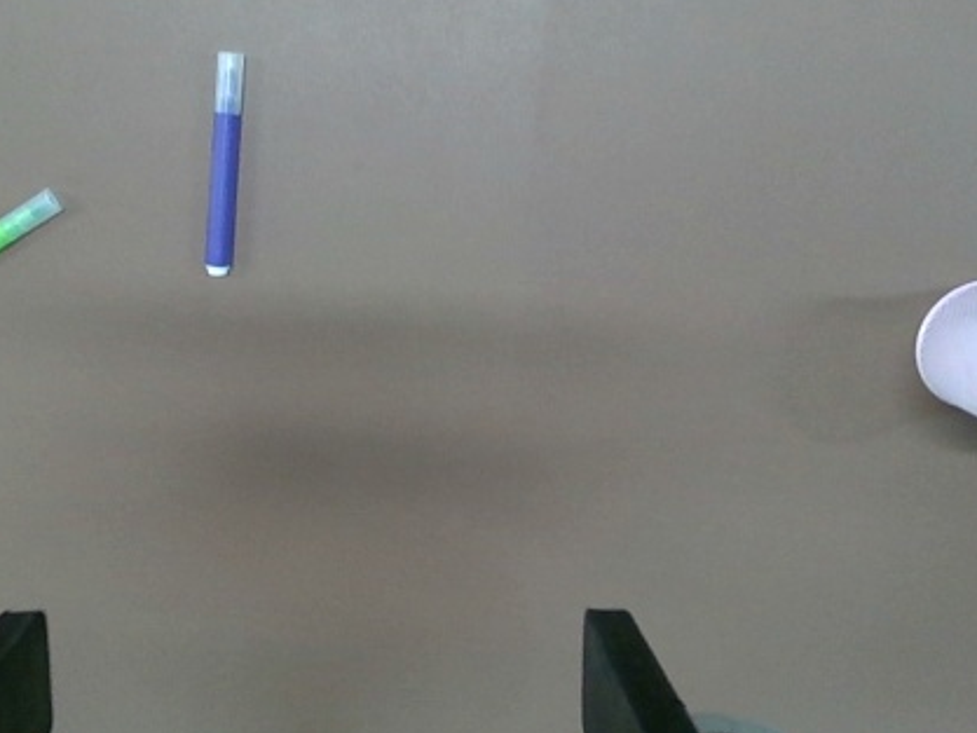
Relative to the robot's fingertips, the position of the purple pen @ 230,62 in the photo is higher.
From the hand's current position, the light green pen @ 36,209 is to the left.
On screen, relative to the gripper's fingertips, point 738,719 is lower.
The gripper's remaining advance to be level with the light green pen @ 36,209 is 15.4 inches.
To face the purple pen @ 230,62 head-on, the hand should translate 3.0 inches left and 6.4 inches up.
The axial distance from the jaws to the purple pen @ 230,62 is 15.1 inches.
